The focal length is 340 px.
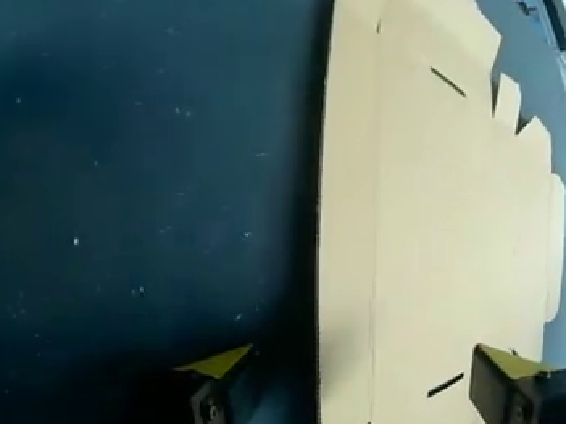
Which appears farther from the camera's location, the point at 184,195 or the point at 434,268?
the point at 434,268

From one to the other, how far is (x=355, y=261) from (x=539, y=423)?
9.4cm

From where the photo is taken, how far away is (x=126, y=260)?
92 mm

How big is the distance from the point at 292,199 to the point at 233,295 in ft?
0.14

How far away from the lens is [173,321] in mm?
98

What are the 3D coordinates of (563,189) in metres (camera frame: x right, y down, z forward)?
(0.389, -0.039, 0.359)

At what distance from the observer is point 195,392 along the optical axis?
0.07 m

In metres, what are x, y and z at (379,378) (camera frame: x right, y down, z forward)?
(0.042, 0.077, 0.139)

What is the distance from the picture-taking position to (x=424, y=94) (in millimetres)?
178

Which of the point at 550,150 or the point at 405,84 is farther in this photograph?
the point at 550,150

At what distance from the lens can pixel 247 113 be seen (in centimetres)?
11.8

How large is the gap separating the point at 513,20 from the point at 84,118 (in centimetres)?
49.8

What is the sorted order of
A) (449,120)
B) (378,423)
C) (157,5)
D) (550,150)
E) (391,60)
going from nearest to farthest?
(157,5), (378,423), (391,60), (449,120), (550,150)

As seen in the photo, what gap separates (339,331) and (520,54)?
416mm

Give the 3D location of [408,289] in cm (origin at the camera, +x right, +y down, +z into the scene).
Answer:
(6.1, 3.8, 15.5)

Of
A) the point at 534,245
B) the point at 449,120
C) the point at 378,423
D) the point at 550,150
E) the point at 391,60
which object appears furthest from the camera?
the point at 550,150

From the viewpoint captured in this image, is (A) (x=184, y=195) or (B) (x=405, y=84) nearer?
(A) (x=184, y=195)

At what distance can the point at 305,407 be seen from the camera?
11.9 centimetres

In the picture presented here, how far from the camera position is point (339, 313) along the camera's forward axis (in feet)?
0.42

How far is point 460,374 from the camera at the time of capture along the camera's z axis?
179 mm

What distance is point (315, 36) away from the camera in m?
0.14

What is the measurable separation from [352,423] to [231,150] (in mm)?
120

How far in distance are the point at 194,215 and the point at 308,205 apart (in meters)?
0.04
